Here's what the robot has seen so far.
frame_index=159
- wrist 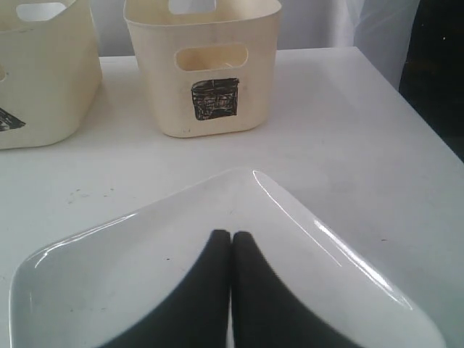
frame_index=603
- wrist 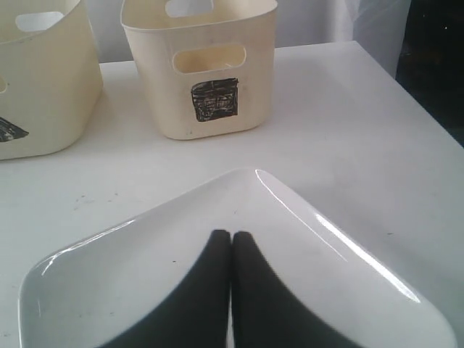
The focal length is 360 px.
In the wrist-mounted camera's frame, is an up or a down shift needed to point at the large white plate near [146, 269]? Head down to aim at the large white plate near [146, 269].
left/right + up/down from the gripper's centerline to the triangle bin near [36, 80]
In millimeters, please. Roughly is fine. Correction is 218 millimetres left and 14 millimetres up.
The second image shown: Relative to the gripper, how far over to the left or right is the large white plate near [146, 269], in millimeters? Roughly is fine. Roughly 72 millimetres left for the large white plate near [146, 269].
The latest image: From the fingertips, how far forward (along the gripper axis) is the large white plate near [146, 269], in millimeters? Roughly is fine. Looks like 162 millimetres.
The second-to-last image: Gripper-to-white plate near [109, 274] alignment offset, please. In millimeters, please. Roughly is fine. Move the gripper 102 millimetres left and 128 millimetres down.
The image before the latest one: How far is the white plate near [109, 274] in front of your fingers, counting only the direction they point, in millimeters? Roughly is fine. 155 millimetres in the pointing direction.
